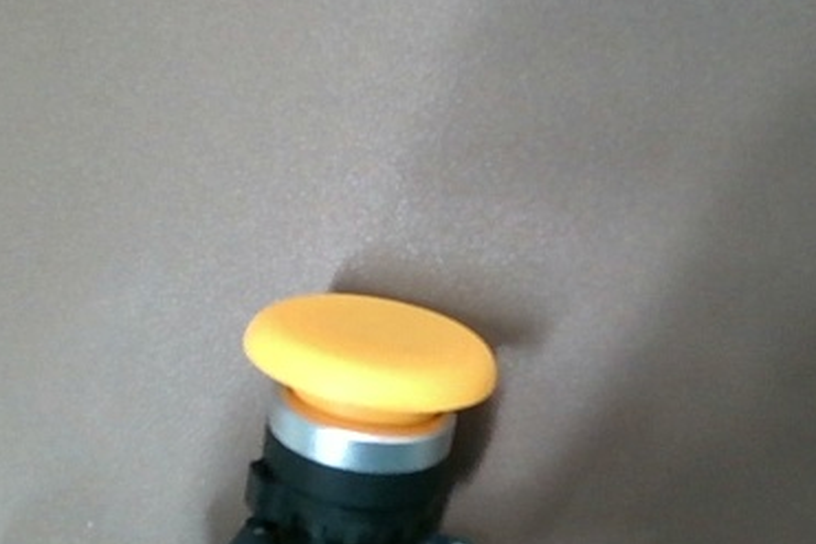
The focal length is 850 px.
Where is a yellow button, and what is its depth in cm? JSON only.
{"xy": [377, 362], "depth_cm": 11.1}
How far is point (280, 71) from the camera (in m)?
0.15
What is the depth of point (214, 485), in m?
0.16
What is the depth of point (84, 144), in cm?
15.9
